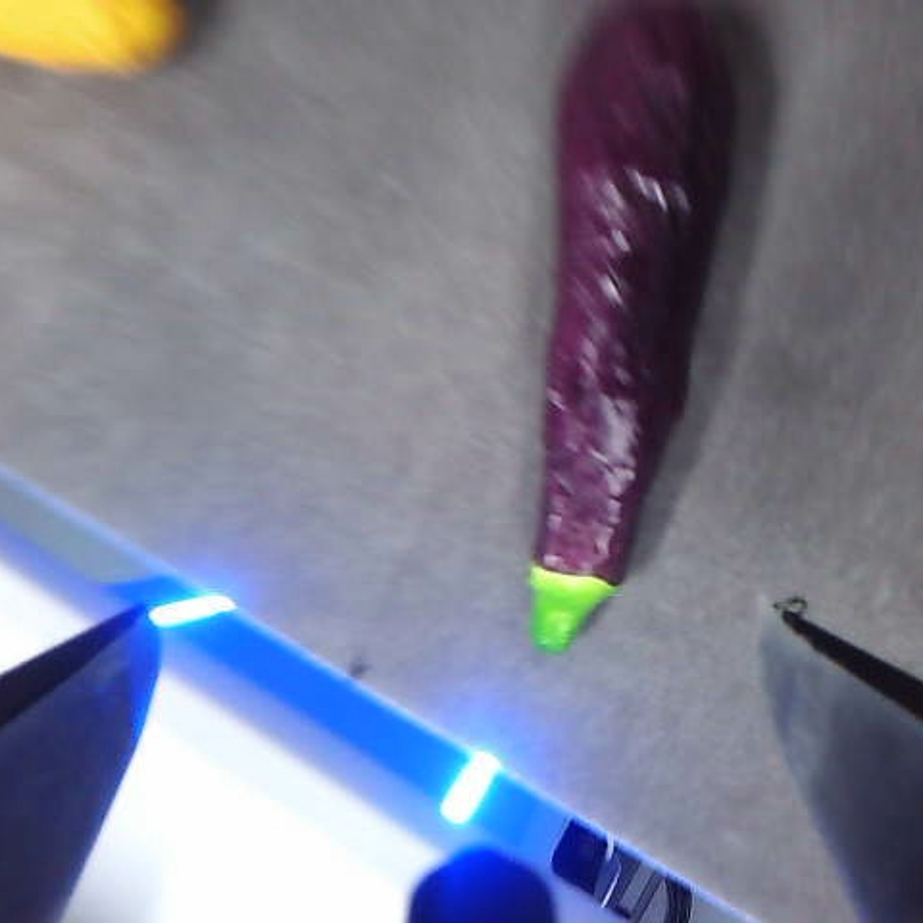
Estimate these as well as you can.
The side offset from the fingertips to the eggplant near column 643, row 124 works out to 4 centimeters right.
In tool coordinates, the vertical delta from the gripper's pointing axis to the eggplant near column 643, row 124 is 7 centimeters up.
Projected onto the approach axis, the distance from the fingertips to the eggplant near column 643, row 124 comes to 10 centimeters.
